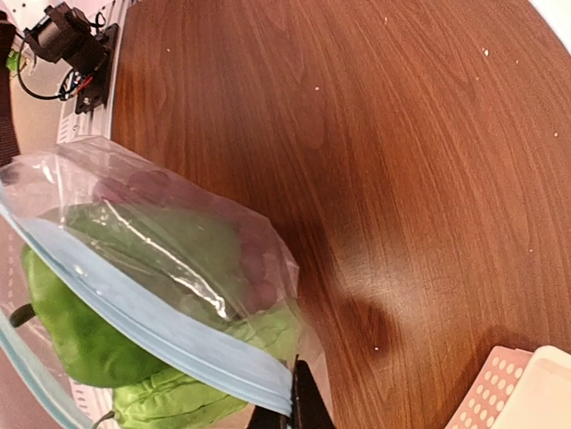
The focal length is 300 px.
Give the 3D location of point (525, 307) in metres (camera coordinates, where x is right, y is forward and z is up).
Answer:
(0.240, 0.234, -0.096)

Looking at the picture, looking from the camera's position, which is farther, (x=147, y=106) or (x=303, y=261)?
(x=147, y=106)

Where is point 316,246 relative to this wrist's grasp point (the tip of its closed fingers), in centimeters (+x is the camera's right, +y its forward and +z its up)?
(2.4, 19.5, 2.3)

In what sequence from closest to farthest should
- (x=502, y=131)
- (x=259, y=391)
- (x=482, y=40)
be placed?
1. (x=259, y=391)
2. (x=502, y=131)
3. (x=482, y=40)

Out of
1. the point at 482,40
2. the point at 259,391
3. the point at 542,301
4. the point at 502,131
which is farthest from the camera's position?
the point at 482,40

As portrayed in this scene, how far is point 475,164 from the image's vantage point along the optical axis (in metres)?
0.28

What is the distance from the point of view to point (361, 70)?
1.057 ft

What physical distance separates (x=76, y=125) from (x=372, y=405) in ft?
1.80

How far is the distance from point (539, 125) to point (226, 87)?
39.2 centimetres

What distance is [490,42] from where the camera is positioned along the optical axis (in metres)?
0.30

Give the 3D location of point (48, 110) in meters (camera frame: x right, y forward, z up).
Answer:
(-0.455, 0.422, 0.193)

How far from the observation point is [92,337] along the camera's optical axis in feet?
0.25

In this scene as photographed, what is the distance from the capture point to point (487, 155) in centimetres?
27.5

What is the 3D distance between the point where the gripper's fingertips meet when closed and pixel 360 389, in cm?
20.4

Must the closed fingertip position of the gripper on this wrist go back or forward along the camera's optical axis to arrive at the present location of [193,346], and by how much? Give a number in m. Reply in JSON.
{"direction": "back", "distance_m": 0.027}

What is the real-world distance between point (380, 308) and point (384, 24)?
347mm

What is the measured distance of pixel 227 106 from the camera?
13.42 inches

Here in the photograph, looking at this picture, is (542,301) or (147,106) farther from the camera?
(147,106)

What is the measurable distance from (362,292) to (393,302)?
0.03 metres

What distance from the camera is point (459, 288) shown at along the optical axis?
25.3 cm

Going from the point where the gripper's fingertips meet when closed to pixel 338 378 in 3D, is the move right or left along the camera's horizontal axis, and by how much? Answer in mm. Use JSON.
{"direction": "right", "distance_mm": 44}

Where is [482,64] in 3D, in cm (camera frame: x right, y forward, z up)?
(24.4, 29.8, 18.7)

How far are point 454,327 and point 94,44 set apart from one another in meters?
0.61

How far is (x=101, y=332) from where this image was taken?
0.08m

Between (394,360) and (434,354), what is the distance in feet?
0.13

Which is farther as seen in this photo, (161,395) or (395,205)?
(395,205)

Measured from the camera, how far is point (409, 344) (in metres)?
0.25
